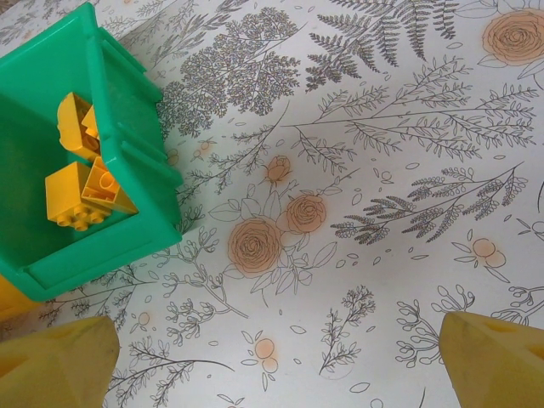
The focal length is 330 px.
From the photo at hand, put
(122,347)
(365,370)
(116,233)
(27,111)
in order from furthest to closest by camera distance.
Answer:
(27,111), (122,347), (116,233), (365,370)

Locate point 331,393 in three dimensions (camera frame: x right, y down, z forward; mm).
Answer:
(32, 106, 185)

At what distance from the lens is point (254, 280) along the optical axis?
219 mm

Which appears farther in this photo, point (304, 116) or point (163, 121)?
point (163, 121)

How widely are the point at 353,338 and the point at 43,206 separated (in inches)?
9.77

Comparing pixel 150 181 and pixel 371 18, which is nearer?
pixel 150 181

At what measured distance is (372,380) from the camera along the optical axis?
0.590 feet

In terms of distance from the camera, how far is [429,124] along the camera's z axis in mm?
210

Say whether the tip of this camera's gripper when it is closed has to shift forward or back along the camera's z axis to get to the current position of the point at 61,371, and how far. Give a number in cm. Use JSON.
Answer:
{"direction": "back", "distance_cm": 2.2}

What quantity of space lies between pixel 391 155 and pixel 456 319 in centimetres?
14.3

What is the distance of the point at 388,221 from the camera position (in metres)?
0.202

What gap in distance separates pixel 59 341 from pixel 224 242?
0.160 metres

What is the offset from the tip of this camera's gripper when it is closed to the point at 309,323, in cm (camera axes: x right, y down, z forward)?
(2.0, 3.6, 10.6)

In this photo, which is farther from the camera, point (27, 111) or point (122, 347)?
point (27, 111)

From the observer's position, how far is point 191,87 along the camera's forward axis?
287mm

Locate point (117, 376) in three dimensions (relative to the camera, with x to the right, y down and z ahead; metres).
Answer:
(-0.110, 0.121, 0.231)

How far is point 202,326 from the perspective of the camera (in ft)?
0.725

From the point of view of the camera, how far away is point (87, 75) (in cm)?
27.5

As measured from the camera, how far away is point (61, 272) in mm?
222

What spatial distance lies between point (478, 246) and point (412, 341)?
0.063 meters

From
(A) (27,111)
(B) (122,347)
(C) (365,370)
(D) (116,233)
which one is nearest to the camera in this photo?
(C) (365,370)

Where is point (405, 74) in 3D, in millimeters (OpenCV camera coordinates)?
(89, -89, 226)

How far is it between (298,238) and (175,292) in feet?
0.318

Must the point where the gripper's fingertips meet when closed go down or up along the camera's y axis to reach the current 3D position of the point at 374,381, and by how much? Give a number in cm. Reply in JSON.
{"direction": "down", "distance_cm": 6.1}

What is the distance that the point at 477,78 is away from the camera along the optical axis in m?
0.209

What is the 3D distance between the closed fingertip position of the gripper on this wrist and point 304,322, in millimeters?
114

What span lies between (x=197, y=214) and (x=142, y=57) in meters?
0.182
